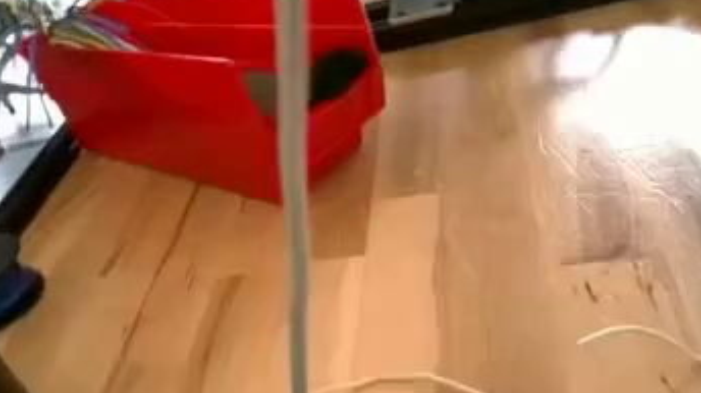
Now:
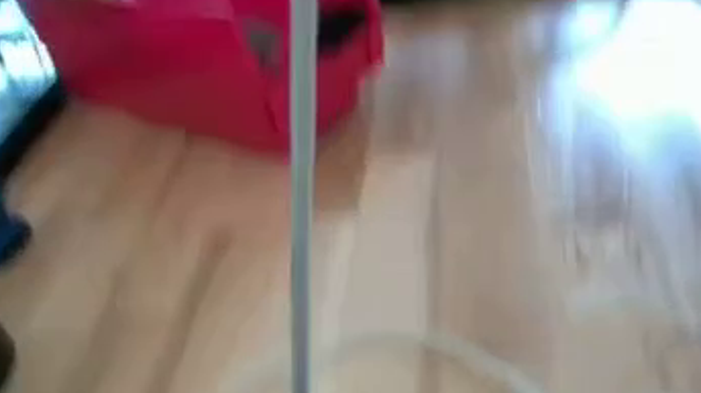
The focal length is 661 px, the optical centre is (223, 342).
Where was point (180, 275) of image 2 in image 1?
[192, 323]
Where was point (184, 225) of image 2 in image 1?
[194, 272]
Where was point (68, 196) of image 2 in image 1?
[79, 247]
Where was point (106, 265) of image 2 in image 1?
[119, 315]
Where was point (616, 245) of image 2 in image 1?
[627, 282]
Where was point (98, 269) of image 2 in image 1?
[111, 319]
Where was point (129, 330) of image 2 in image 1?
[143, 380]
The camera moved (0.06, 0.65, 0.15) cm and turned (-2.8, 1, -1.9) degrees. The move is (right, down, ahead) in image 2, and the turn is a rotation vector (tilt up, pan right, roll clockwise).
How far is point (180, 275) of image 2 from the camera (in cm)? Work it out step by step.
Match in image 1: (192, 323)
Lens distortion: small
With the camera's turn undone = (192, 323) rotated by (2.8, -1, 1.9) degrees = (182, 289)
Disparity in y = 289 − 275 = 14 px
Pixels from centre = 289 − 342 = -53 px
Depth = (focal length × move down − pixels from centre × move ahead) / disparity = (661 × 0.65 − (-53) × 0.15) / 14 = (429.65 − (-7.95)) / 14 = 437.6 / 14 = 31.3 cm
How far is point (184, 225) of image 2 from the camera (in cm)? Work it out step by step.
Match in image 1: (194, 272)
Lens distortion: small
With the camera's turn undone = (194, 272) rotated by (2.8, -1, 1.9) degrees = (185, 238)
Disparity in y = 238 − 225 = 13 px
Pixels from centre = 238 − 342 = -104 px
Depth = (focal length × move down − pixels from centre × move ahead) / disparity = (661 × 0.65 − (-104) × 0.15) / 13 = (429.65 − (-15.6)) / 13 = 445.25 / 13 = 34.2 cm
